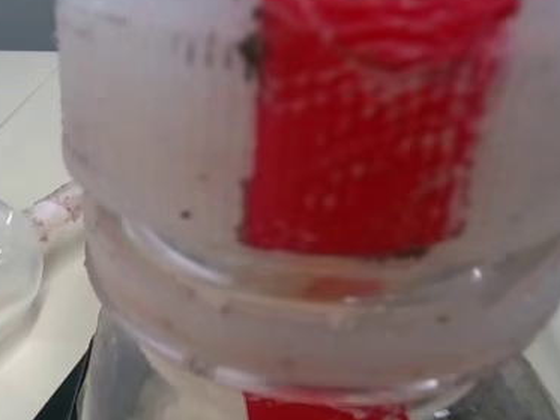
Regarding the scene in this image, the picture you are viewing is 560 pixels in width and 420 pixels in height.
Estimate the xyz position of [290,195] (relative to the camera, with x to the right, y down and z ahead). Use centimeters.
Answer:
(0.2, -0.3, 14.0)

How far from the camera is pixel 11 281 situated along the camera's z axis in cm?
24.3

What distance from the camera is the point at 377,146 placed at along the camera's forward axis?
0.15 metres

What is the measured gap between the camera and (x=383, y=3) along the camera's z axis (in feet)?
0.48

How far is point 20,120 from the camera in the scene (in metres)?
0.48

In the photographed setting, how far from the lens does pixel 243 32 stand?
13.2 centimetres

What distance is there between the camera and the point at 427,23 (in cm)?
15.2

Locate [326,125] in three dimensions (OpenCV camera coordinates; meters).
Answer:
(0.010, -0.019, 0.141)

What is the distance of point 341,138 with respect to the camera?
14.3 cm

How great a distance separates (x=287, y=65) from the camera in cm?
13.3

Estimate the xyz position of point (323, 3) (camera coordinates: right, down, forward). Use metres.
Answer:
(0.009, -0.045, 0.136)

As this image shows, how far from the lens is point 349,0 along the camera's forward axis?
5.53 inches
